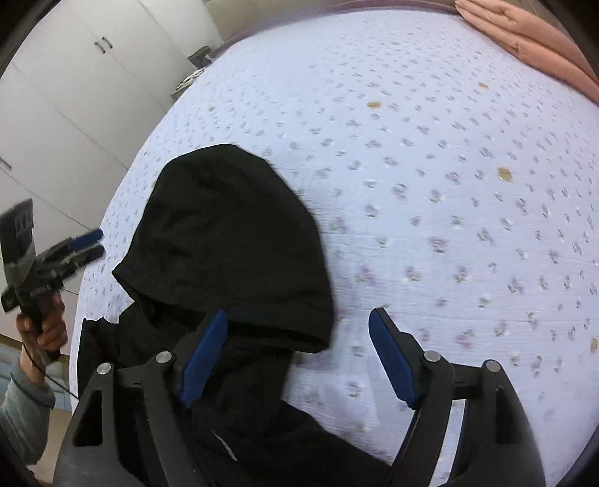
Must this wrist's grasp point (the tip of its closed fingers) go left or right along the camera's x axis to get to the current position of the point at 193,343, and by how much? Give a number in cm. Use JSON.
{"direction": "left", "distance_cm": 4.3}

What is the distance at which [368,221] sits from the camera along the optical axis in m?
0.193

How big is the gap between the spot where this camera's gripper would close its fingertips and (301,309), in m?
0.040

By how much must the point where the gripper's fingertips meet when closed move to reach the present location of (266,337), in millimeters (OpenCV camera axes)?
(-26, 30, 38)

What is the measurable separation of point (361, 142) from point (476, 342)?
0.737ft

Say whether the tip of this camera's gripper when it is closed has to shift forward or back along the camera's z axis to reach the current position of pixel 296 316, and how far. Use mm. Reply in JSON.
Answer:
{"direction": "forward", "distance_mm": 37}

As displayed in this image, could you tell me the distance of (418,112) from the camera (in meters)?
0.222

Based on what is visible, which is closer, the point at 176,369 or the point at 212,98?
the point at 176,369

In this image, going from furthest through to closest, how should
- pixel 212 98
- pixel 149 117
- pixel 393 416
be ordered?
1. pixel 149 117
2. pixel 212 98
3. pixel 393 416

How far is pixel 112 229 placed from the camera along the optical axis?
37.0 cm

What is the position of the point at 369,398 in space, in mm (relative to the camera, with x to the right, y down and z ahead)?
(51, 108, 138)

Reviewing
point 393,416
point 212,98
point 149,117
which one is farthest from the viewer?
point 149,117

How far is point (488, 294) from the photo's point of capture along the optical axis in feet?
0.433

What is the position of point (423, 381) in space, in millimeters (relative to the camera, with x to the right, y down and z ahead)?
(42, 44, 61)

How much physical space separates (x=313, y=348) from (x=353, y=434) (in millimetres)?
78

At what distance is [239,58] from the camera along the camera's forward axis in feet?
1.777

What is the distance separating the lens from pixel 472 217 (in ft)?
0.520

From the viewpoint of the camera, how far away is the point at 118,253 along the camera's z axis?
32.3 centimetres

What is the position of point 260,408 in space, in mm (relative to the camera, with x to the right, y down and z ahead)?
(-31, 125, 151)

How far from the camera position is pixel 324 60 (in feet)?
1.148

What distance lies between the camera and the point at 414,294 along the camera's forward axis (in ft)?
0.516

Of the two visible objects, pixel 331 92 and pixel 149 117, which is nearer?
pixel 331 92

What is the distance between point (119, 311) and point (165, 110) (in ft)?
5.073

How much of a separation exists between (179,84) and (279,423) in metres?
1.696

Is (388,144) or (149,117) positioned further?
(149,117)

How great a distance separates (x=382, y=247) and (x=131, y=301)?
32.8 centimetres

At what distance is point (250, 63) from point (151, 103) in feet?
3.749
